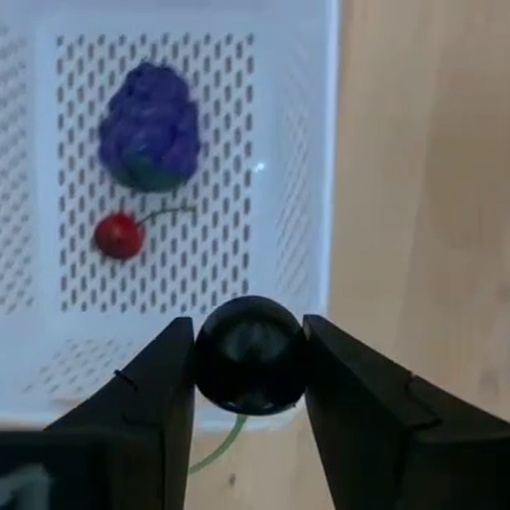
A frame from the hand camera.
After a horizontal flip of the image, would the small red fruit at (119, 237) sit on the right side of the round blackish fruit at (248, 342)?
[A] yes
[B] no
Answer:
[A] yes
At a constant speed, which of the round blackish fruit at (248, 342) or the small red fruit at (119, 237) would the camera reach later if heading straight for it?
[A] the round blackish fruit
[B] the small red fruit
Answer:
[B] the small red fruit
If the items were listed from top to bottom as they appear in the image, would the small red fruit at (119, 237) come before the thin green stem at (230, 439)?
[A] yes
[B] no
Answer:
[A] yes
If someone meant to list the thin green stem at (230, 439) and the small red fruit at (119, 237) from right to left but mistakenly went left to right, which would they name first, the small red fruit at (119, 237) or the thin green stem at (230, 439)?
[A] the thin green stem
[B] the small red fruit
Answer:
[B] the small red fruit
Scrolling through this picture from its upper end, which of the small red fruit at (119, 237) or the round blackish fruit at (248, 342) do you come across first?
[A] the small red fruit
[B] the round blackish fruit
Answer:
[A] the small red fruit
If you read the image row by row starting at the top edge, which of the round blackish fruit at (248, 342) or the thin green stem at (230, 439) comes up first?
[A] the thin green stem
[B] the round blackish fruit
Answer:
[B] the round blackish fruit
